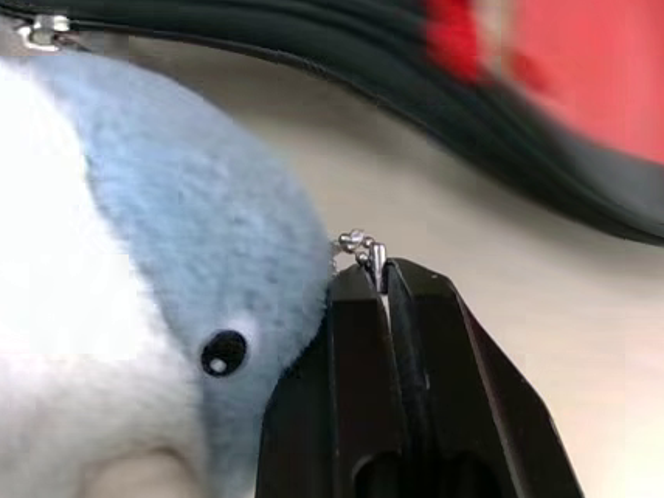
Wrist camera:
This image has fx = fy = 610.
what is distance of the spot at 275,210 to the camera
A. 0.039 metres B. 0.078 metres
B
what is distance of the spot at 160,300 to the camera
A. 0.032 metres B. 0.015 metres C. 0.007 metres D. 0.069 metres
D
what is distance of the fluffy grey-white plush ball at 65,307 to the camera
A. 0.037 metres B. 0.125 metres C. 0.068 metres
C
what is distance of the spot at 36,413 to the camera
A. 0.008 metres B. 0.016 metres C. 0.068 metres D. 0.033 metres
C
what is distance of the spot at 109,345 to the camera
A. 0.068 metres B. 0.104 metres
A
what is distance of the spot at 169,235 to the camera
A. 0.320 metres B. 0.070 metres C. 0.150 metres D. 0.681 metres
B
